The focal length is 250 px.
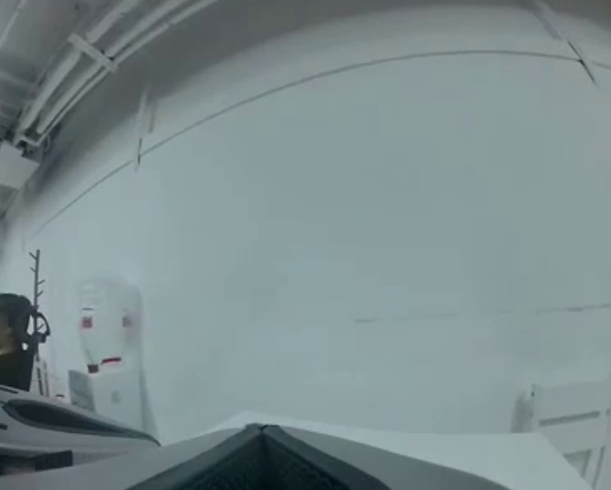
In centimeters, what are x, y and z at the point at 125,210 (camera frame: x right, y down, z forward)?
(-109.3, -25.5, 135.6)

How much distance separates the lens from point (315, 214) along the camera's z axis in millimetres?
950

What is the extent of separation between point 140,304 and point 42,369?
63.56 inches

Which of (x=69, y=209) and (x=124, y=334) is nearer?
(x=124, y=334)

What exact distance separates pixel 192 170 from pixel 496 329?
143.4 cm

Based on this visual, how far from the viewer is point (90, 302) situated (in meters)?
0.961

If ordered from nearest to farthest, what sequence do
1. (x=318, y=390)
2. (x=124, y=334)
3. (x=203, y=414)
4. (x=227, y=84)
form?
(x=318, y=390), (x=203, y=414), (x=124, y=334), (x=227, y=84)

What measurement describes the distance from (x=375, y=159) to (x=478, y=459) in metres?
0.948

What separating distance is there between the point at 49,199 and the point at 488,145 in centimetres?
357.1

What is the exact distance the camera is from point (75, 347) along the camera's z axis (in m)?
1.282

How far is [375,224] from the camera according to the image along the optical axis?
873mm

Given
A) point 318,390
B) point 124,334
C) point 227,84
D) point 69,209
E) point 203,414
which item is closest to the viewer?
point 318,390

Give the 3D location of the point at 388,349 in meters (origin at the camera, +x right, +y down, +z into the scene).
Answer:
(0.275, 0.323, 0.752)

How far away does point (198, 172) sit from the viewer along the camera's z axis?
3.942ft

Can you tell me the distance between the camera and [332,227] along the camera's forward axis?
917 mm

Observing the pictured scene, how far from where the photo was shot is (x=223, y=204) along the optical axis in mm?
1099

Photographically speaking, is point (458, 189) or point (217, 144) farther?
point (217, 144)

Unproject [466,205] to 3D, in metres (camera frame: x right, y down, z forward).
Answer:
(0.533, -0.145, 0.794)

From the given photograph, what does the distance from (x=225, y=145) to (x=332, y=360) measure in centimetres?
107.0

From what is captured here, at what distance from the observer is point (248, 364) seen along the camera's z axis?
0.876m

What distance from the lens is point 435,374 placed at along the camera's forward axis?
688 mm

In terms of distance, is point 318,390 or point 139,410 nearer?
point 318,390

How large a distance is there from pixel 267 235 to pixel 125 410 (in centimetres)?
111.7
